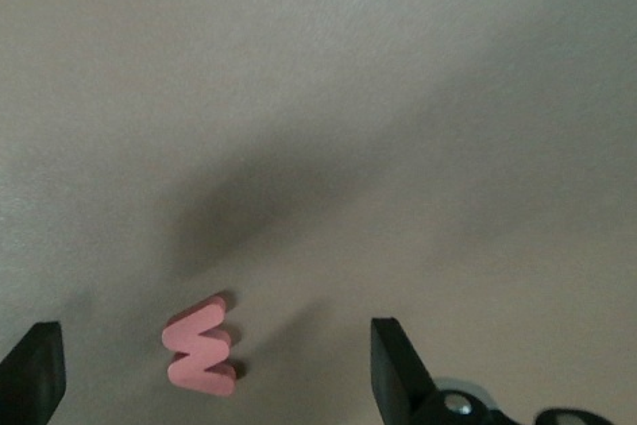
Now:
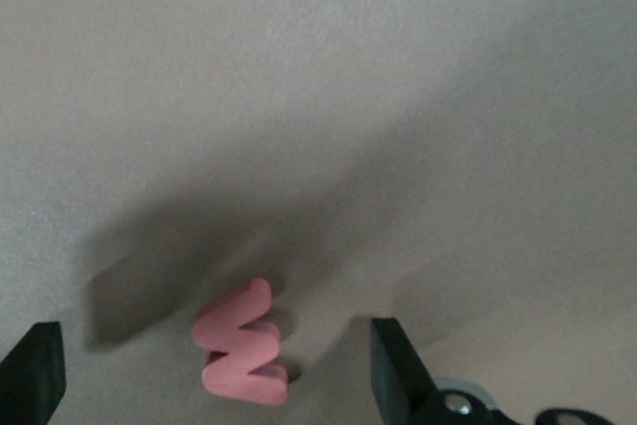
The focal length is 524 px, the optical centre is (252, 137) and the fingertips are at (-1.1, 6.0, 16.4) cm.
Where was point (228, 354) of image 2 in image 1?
[189, 355]
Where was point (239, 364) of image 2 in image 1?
[197, 363]
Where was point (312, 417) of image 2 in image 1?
[253, 406]
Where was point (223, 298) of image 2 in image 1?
[187, 310]
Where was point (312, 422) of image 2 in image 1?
[253, 411]
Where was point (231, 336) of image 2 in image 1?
[192, 341]
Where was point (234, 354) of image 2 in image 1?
[193, 355]
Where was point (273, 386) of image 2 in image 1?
[223, 381]
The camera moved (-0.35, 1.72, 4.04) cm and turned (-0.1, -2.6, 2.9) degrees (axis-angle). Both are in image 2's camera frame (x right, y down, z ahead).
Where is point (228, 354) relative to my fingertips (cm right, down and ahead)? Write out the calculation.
Same point in image 1: (189, 355)
Lens distortion: small
Corrected for the turn = (189, 355) rotated by (0.1, 2.6, -2.9) degrees = (224, 355)
Disparity in x = 224 - 228 = -4 px, too small to triangulate
Depth ≈ 14.8 cm
Right of the camera = (x - centre x) * depth / focal length = (228 - 252) * 14.8 / 524 = -0.7 cm
Down from the camera = (y - centre y) * depth / focal length = (354 - 137) * 14.8 / 524 = 6.1 cm
Offset = (right, down, depth) - fingertips = (-0.7, 6.1, 14.8) - (-1.1, 6.0, 16.4) = (0.4, 0.1, -1.6) cm
Between the fingers? yes
